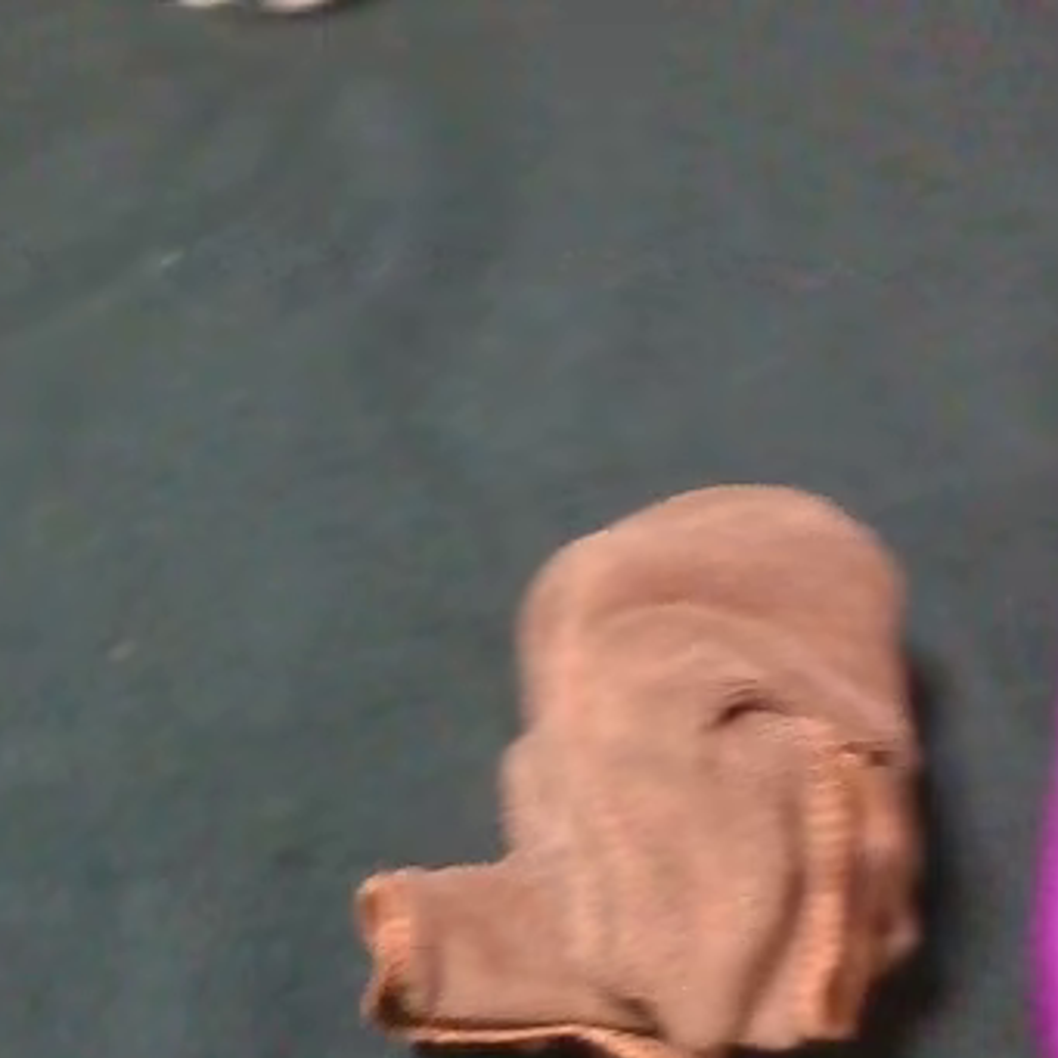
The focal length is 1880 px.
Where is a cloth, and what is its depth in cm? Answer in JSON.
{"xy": [699, 898], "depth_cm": 33.3}
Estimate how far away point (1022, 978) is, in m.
0.385
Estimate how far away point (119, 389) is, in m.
0.464
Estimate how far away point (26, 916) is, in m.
0.409
